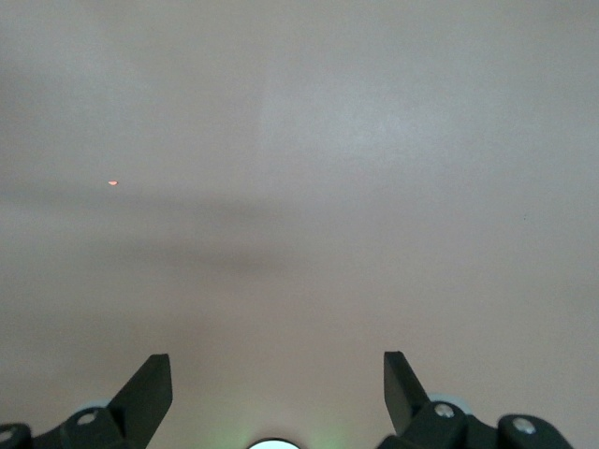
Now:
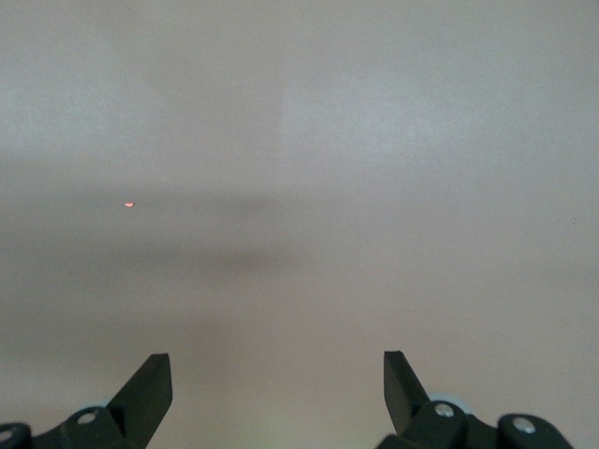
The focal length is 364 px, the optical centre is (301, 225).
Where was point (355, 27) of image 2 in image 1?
[332, 28]
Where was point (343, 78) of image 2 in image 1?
[322, 74]
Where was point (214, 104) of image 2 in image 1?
[202, 98]
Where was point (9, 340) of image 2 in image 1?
out of view
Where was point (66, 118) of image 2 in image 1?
[62, 110]
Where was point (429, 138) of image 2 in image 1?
[400, 131]
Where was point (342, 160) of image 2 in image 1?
[320, 151]
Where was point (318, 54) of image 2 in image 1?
[298, 53]
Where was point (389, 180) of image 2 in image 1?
[364, 169]
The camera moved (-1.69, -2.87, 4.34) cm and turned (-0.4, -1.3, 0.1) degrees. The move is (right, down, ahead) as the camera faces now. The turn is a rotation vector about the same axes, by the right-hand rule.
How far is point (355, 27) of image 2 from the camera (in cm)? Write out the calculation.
Match in image 1: (332, 28)
Lens distortion: small
Without the rotation = (332, 28) rotated by (0.4, 1.3, -0.1) degrees = (340, 24)
Shift in x = 340 − 355 = -15 px
Pixels from centre = 340 − 301 = 39 px
Depth = (focal length × move right − pixels from centre × move ahead) ÷ shift = (364 × (-1.69) − 39 × 4.34) ÷ (-15) = (-615.16 − 169.26) ÷ (-15) = -784.42 ÷ (-15) = 52.3 cm
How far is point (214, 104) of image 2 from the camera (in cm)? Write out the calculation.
Match in image 1: (202, 98)
Lens distortion: small
Without the rotation = (202, 98) rotated by (0.4, 1.3, -0.1) degrees = (210, 96)
Shift in y = 96 − 104 = -8 px, too small to triangulate
Depth ≈ 55.6 cm
